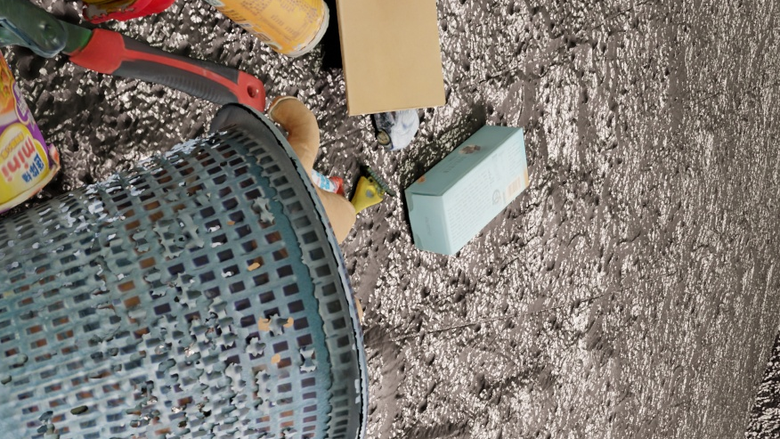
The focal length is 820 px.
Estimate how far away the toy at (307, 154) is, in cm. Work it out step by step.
Edges: (220, 108), (352, 226)
Real span ≈ 14.5 cm
Span in pixels = sqrt((352 - 220)^2 + (226 - 108)^2) = 177 px
Depth = focal length * real span / span in pixels = 820 * 14.5 / 177 = 67.2 cm
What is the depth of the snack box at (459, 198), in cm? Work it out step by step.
Edges: (412, 234), (525, 143)
Real span ≈ 16.1 cm
Span in pixels = sqrt((525 - 412)^2 + (234 - 143)^2) = 145 px
Depth = focal length * real span / span in pixels = 820 * 16.1 / 145 = 91.0 cm
